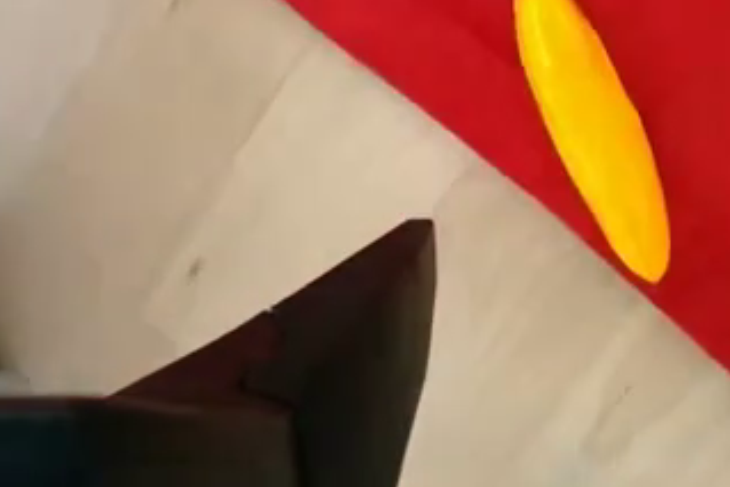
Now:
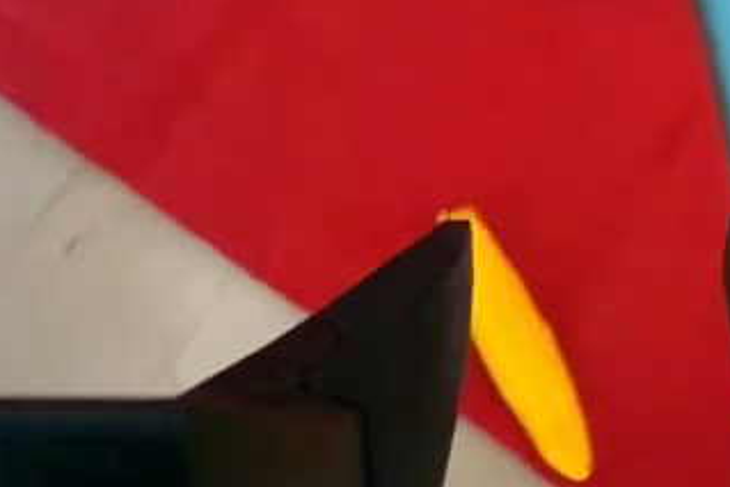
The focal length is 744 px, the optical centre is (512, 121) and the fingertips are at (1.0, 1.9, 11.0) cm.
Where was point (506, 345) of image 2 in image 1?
[573, 121]
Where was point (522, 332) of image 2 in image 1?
[595, 108]
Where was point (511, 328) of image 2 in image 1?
[581, 101]
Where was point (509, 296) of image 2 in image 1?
[584, 66]
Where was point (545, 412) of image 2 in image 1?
[618, 202]
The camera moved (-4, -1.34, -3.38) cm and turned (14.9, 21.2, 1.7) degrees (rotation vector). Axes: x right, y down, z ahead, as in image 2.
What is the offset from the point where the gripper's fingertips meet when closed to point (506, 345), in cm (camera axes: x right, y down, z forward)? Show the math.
In image 1: (573, 121)
Lens distortion: small
With the camera's turn undone = (573, 121) rotated by (-14.9, -21.2, -1.7) degrees = (290, 328)
Shift in x = 290 - 506 = -216 px
Pixels from centre = 290 - 512 = -222 px
Depth = (focal length · move right - pixels from centre · move ahead) / shift = (744 · (-4) - (-222) · (-3.38)) / (-216) = (-2976 - 750.36) / (-216) = -3726.36 / (-216) = 17.3 cm
Right of the camera = (x - centre x) · depth / focal length = (506 - 512) · 17.3 / 744 = -0.1 cm
Down from the camera = (y - centre y) · depth / focal length = (345 - 121) · 17.3 / 744 = 5.2 cm
Offset = (right, down, depth) - fingertips = (-0.1, 5.2, 17.3) - (1.0, 1.9, 11.0) = (-1.1, 3.3, 6.3) cm
Is that point where the fingertips would close? no
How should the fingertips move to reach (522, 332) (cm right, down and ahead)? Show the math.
In image 1: (595, 108)
Lens distortion: small
With the camera's turn undone = (595, 108) rotated by (-14.9, -21.2, -1.7) degrees = (314, 312)
Shift in x = 314 - 522 = -208 px
Pixels from centre = 314 - 512 = -198 px
Depth = (focal length · move right - pixels from centre · move ahead) / shift = (744 · (-4) - (-198) · (-3.38)) / (-208) = (-2976 - 669.24) / (-208) = -3645.24 / (-208) = 17.5 cm
Right of the camera = (x - centre x) · depth / focal length = (522 - 512) · 17.5 / 744 = 0.2 cm
Down from the camera = (y - centre y) · depth / focal length = (332 - 121) · 17.5 / 744 = 5.0 cm
Offset = (right, down, depth) - fingertips = (0.2, 5.0, 17.5) - (1.0, 1.9, 11.0) = (-0.8, 3.1, 6.5) cm
Is that point where the fingertips would close? no
